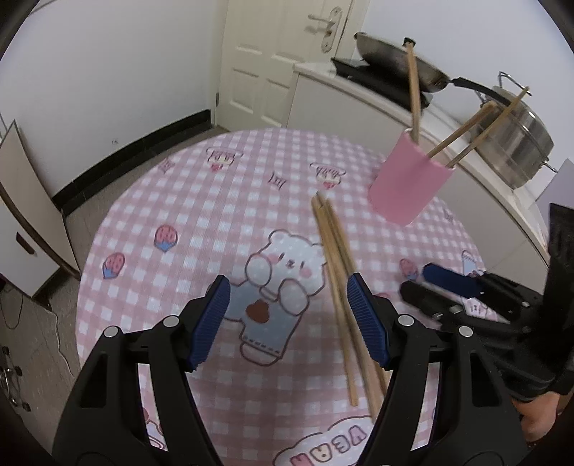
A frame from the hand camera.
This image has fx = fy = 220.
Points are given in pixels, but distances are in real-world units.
Straight-line distance, the spot at pixel (x=131, y=116) to the spot at pixel (x=240, y=138): 1286 millimetres.
The distance between the lens and the spot at pixel (x=196, y=392) is 124 millimetres.
The scene depth at the spot at pixel (x=304, y=45) is 846 millimetres.
Measured from the camera, the spot at pixel (x=240, y=138) is 329 millimetres away.
Relative to the camera, the spot at pixel (x=131, y=116) is deeper than the spot at pixel (x=195, y=264) by 846 millimetres.
Weighing the spot at pixel (x=459, y=290) against the spot at pixel (x=132, y=198) for camera distance, the nearer is the spot at pixel (x=459, y=290).
